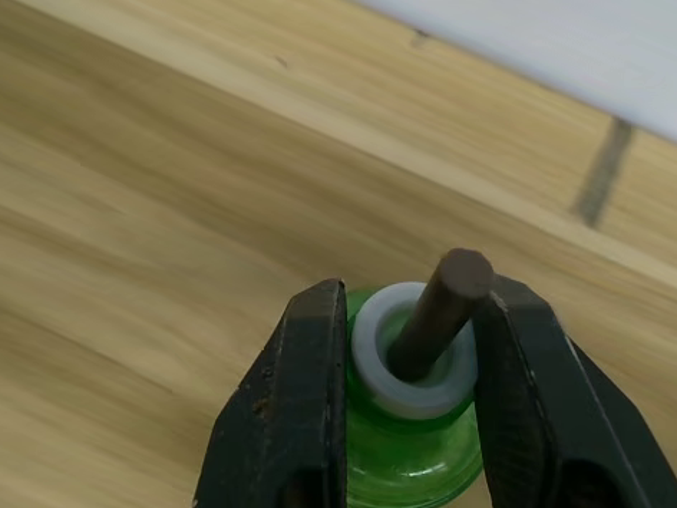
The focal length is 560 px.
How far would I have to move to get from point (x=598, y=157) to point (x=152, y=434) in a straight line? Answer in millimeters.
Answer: It comes to 171mm.
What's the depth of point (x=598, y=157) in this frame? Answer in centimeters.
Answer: 19.8cm or so.
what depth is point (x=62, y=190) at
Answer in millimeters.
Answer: Around 166mm.
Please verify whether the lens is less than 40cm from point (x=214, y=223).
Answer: yes
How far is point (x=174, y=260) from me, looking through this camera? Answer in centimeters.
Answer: Looks like 16.2cm.
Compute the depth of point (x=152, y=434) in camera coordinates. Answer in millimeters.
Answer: About 143mm.
